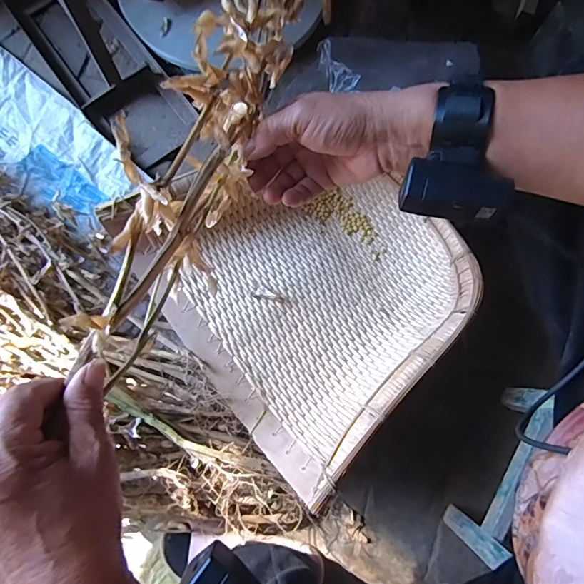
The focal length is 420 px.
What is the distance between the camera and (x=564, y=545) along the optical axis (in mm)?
219

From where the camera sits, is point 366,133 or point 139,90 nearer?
point 366,133

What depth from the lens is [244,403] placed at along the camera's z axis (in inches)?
23.22

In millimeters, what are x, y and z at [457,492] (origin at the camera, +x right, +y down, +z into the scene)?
(266, 322, 671)

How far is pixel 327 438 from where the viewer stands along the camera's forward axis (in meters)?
0.55

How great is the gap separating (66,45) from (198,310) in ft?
2.04

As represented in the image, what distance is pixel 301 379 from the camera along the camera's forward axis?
0.61 meters

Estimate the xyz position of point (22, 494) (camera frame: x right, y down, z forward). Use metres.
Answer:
(-0.125, 0.094, 0.195)

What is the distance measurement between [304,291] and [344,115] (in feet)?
1.30

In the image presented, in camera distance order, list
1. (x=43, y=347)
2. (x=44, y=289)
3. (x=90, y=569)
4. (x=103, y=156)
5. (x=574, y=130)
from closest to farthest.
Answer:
(x=90, y=569) → (x=574, y=130) → (x=43, y=347) → (x=44, y=289) → (x=103, y=156)

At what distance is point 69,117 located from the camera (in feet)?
2.47

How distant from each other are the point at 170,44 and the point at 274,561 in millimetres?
882

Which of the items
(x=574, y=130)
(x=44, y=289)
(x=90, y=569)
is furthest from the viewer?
(x=44, y=289)

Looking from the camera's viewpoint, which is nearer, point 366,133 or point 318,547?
point 366,133

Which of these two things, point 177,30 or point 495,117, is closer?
point 495,117

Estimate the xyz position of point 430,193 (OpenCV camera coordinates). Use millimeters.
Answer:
(92, -65, 278)

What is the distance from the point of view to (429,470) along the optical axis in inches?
26.68

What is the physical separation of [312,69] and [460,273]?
1.315ft

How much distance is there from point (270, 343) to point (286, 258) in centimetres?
14.6

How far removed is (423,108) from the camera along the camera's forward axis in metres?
0.28

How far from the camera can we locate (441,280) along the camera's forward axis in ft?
2.23

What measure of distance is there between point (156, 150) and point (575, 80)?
67.4 cm

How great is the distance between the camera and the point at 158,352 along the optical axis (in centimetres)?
61.5
